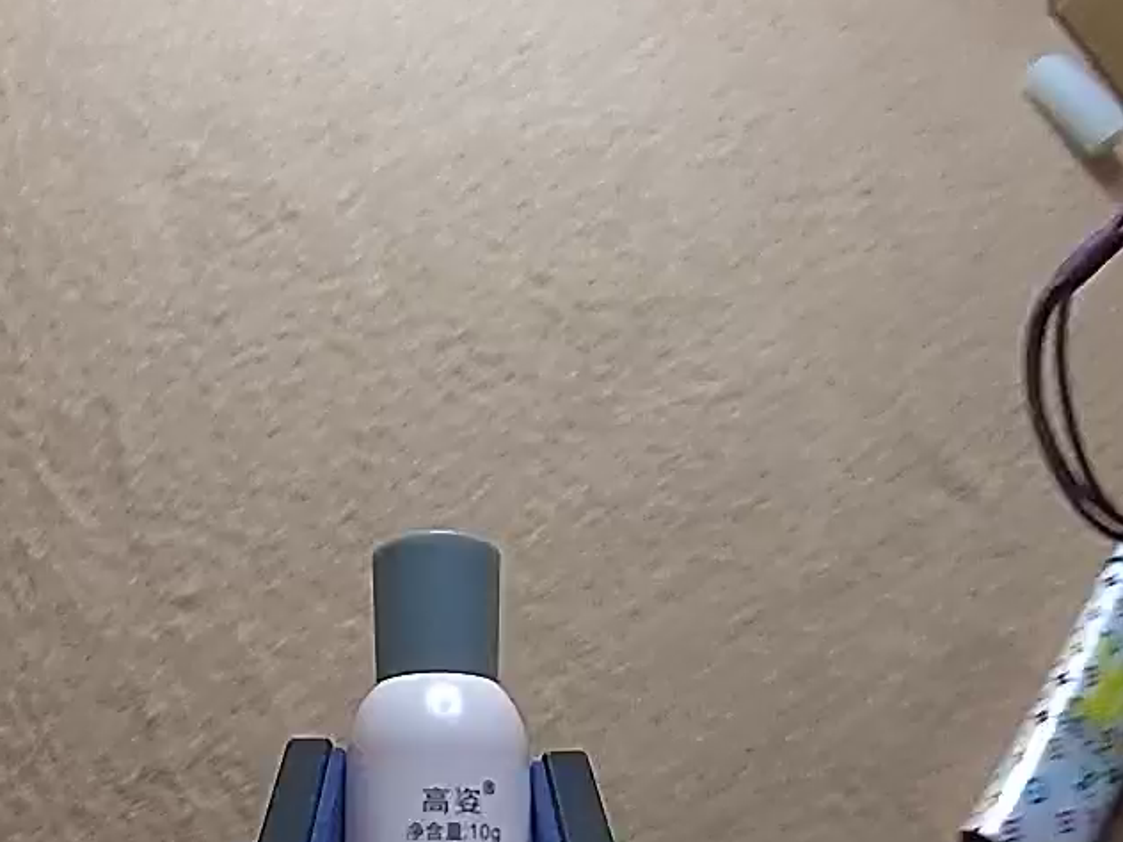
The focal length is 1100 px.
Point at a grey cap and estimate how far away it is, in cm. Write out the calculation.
Location: (434, 588)
Opposite edges: (437, 530), (437, 670)
Apparent size = 670 - 530 = 140 px
Real size ≈ 1.6 cm
Depth = focal length × real size / apparent size = 1100 × 1.6 / 140 = 12.6 cm
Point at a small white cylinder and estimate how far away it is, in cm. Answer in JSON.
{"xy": [1086, 114], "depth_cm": 24.0}
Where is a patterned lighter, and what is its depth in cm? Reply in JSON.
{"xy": [1056, 787], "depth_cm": 15.3}
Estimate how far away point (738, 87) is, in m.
0.226
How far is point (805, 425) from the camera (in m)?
0.188
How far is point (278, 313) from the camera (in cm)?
17.8
